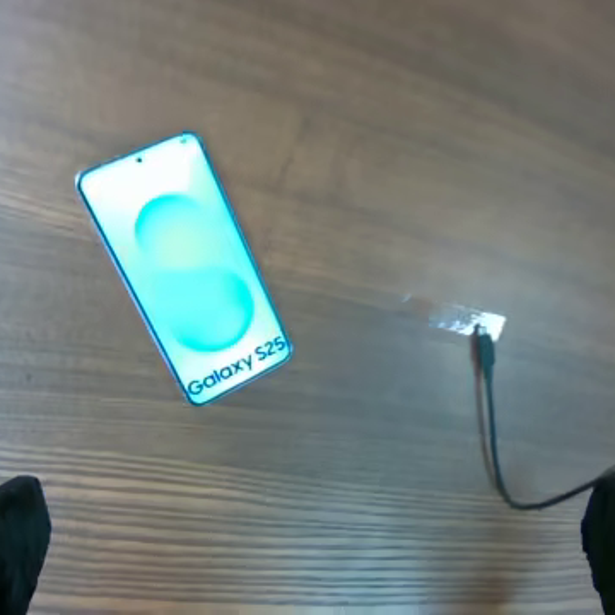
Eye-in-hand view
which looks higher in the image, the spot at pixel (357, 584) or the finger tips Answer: The finger tips.
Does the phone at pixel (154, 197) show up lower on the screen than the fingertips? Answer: No.
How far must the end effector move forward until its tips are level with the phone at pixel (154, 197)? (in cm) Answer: 22.2 cm.
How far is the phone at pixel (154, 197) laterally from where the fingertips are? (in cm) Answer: 8.9 cm left.
